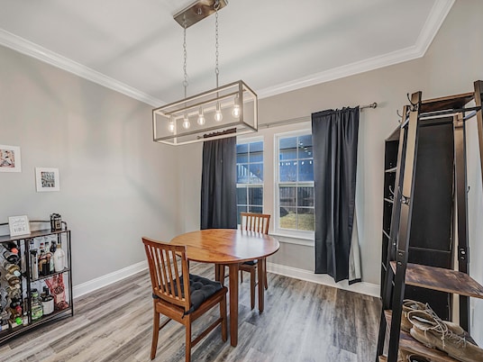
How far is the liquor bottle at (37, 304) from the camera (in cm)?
216.8
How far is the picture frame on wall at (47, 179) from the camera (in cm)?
246.7
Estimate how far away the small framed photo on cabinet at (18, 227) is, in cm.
212.3
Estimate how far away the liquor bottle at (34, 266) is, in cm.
215.9
